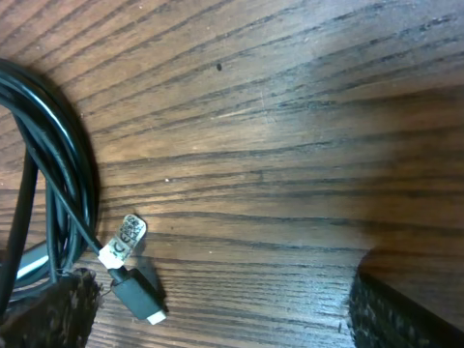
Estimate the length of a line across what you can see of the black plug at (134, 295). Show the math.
True size ≈ 1.3 cm
Opposite edges: (125, 305), (149, 282)
Size in pixels = sqrt((149 - 125)^2 + (305 - 282)^2) = 33 px
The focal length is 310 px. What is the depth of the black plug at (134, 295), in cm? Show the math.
Distance from the camera = focal length * true size / size in pixels = 310 * 1.3 / 33 = 12.2 cm
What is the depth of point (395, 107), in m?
0.081
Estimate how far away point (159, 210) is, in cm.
12.3
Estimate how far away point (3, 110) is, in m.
0.150
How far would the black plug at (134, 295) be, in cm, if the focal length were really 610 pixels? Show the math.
Distance from the camera = focal length * true size / size in pixels = 610 * 1.3 / 33 = 24.0 cm
